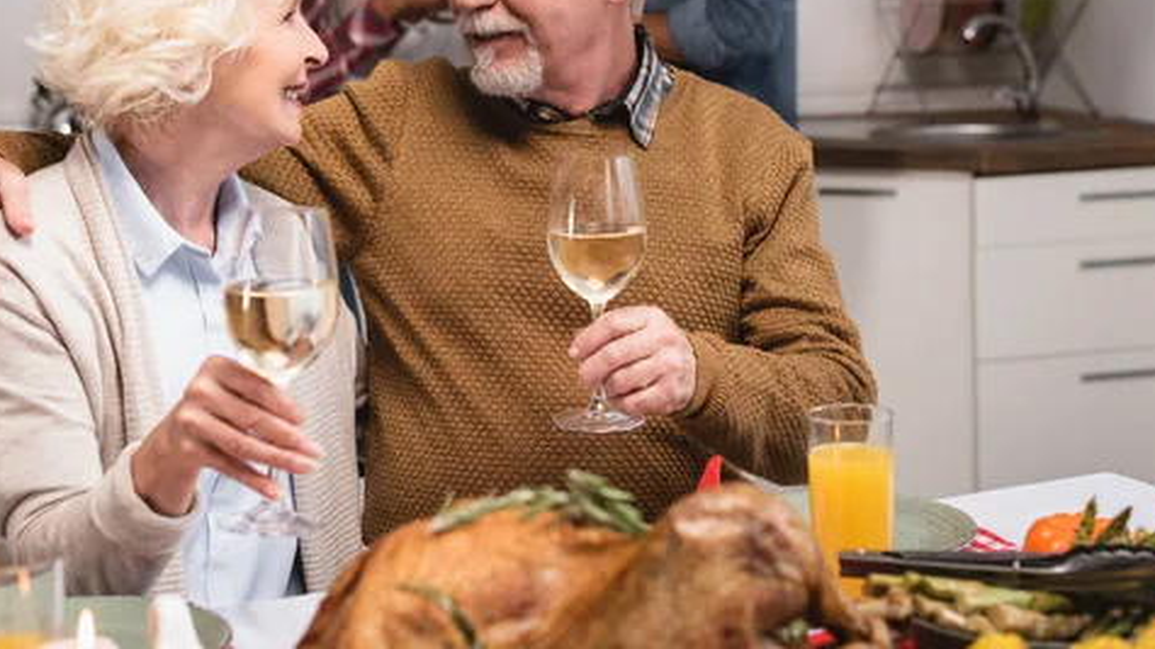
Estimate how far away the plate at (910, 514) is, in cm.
160.8
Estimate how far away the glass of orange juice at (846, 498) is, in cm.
147.9
